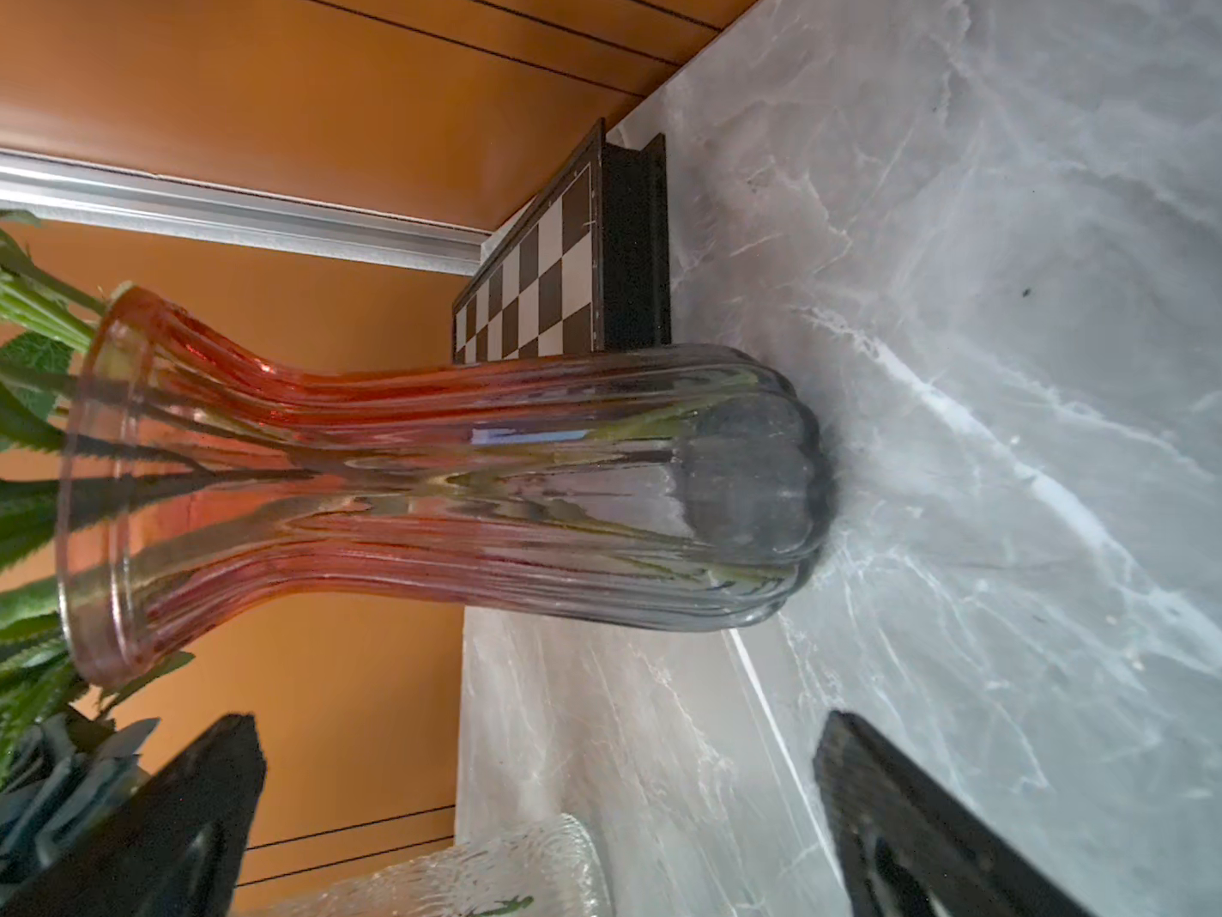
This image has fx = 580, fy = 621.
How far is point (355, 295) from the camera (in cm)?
64.8
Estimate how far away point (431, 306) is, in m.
0.677
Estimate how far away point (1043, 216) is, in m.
0.146
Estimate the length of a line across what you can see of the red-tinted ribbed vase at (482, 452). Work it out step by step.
Real span: about 21.2 cm
Opposite edges: (61, 492), (816, 422)
Span in pixels = sqrt((816 - 61)^2 + (492 - 422)^2) = 758 px
